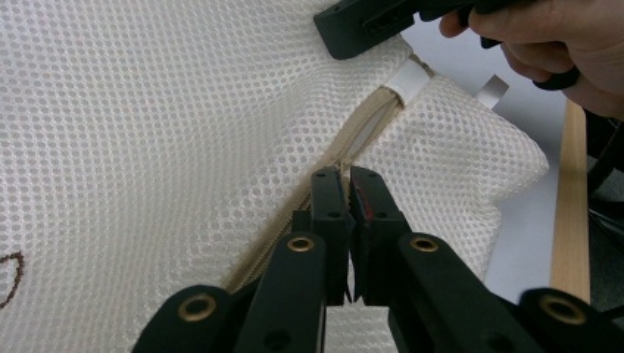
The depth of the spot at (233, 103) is 15.9 cm.
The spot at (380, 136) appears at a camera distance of 14.1 cm.
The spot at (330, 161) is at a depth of 12.9 cm.
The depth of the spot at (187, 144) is 14.6 cm.
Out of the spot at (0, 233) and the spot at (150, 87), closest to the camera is the spot at (0, 233).
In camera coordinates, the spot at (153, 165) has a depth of 14.2 cm.
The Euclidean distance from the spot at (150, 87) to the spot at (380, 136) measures 10.7 cm.
